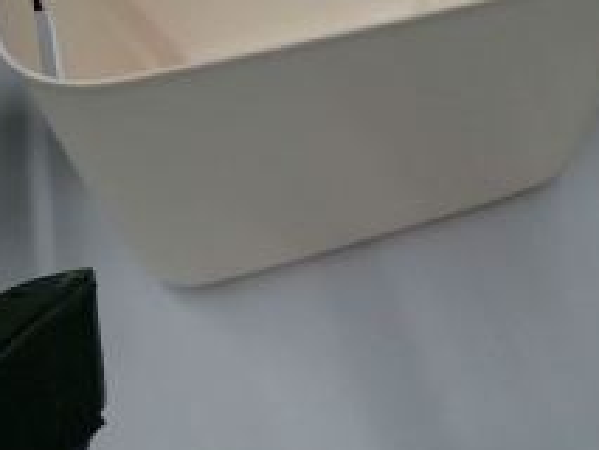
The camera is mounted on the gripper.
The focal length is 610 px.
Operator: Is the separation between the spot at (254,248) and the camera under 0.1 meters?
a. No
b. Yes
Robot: a
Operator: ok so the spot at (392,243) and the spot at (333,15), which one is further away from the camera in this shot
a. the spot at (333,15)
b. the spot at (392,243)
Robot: a
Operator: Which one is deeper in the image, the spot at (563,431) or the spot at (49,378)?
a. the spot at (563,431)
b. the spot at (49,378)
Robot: a
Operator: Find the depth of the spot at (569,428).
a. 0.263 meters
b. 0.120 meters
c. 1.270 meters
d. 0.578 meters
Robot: a
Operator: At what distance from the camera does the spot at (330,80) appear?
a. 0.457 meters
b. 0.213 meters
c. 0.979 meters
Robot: b
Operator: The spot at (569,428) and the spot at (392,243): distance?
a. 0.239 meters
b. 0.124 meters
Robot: b
